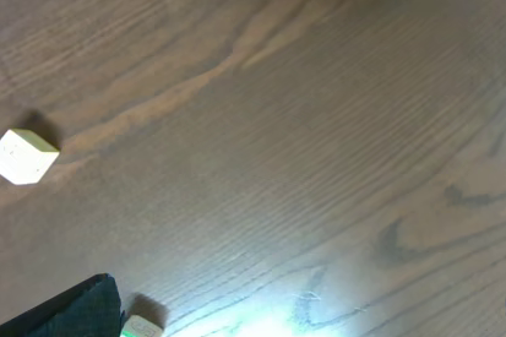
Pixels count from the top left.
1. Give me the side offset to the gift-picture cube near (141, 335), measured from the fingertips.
130 mm left
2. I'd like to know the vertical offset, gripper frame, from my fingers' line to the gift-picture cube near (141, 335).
183 mm down
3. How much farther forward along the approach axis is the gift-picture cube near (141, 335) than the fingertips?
~150 mm
